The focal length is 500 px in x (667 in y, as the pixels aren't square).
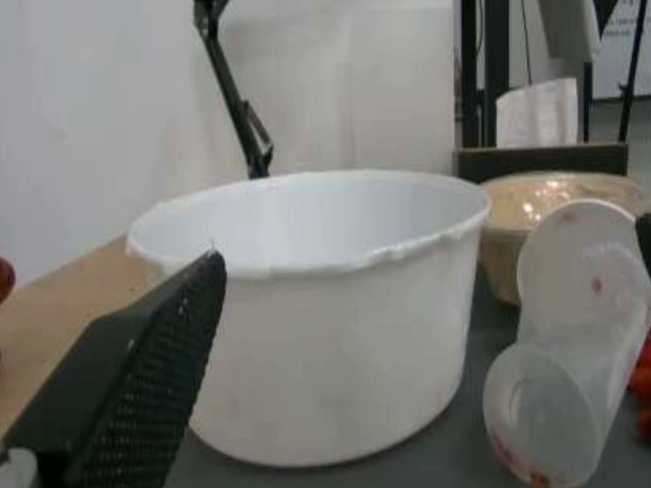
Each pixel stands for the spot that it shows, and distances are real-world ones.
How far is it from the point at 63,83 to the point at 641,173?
2.79 m

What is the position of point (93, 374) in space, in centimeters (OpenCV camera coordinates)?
(-3.7, 1.6, 8.6)

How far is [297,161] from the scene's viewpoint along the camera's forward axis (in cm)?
80.6

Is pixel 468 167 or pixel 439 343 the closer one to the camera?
pixel 439 343

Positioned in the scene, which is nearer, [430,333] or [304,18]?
[430,333]

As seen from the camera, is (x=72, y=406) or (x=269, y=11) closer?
(x=72, y=406)

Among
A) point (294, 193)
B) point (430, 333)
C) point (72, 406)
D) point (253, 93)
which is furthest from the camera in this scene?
point (253, 93)

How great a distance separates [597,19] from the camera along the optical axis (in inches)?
45.08

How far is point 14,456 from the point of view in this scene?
0.07 meters

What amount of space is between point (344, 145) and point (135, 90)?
348 millimetres

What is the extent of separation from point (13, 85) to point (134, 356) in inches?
36.97

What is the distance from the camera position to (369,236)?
42.1 cm

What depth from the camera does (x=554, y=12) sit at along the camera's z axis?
131.0 cm

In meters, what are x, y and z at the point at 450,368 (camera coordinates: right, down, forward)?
(0.072, 0.053, 0.282)

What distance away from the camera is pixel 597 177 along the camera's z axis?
1.585ft

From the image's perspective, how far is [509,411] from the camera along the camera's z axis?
0.744ft

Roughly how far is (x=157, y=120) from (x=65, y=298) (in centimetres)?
34.7

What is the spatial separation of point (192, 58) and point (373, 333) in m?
0.66

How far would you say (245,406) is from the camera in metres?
0.26

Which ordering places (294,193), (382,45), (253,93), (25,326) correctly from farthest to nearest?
(253,93), (382,45), (25,326), (294,193)

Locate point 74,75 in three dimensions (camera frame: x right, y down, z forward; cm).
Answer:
(-40.5, -20.8, 84.9)

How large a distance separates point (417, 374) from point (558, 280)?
102 millimetres

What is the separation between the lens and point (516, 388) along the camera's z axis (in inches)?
8.77
